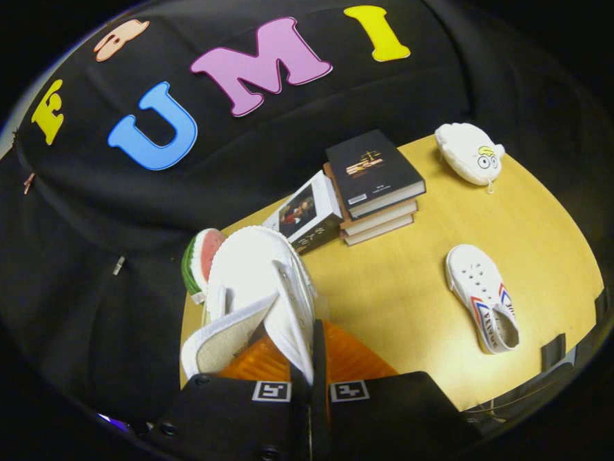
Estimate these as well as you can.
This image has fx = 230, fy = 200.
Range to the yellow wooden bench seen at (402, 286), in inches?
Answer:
15.7 inches
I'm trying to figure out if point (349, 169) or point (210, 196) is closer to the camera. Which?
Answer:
point (349, 169)
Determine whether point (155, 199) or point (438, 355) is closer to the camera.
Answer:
point (438, 355)
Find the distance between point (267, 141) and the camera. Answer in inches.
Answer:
27.1 inches
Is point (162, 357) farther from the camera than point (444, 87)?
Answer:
yes
